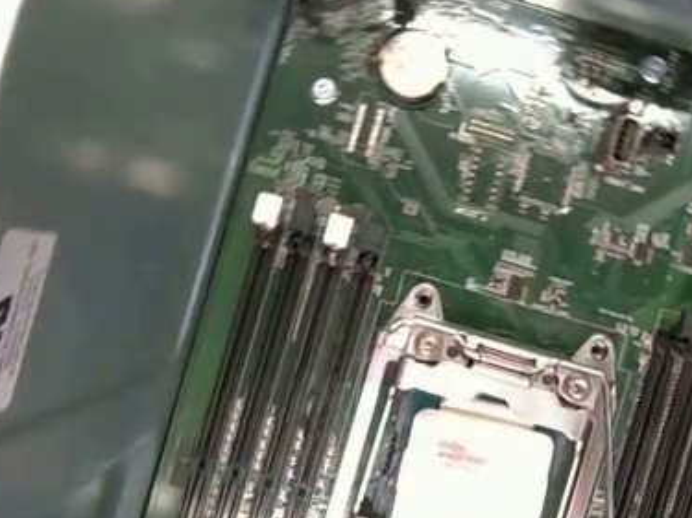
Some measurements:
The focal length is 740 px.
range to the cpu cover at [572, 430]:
210 mm
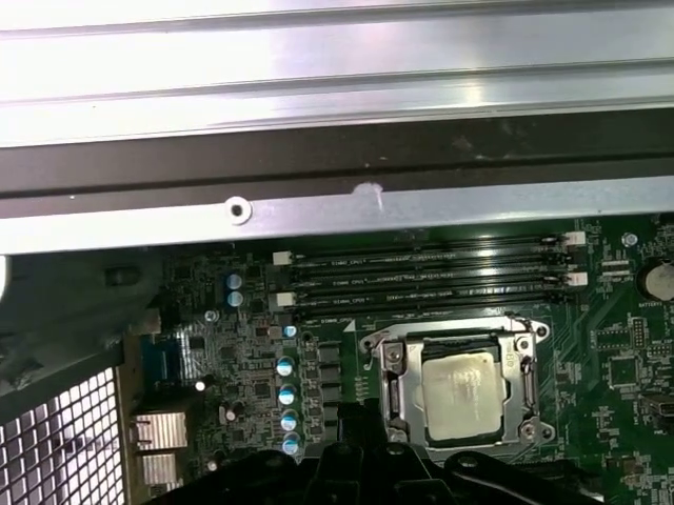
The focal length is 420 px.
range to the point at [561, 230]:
220 mm
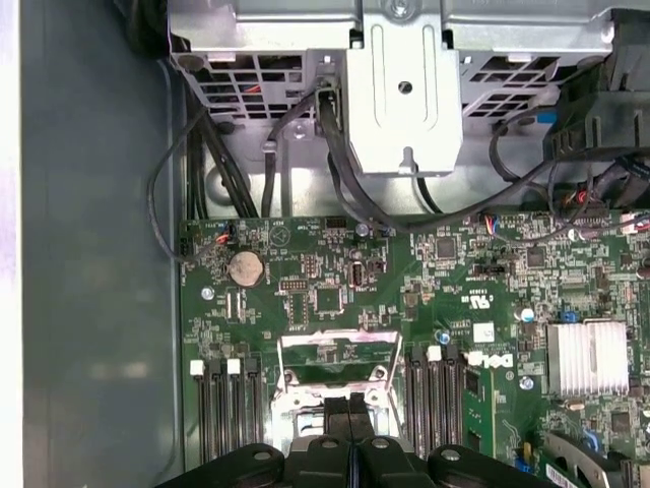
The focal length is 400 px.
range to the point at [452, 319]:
249 mm
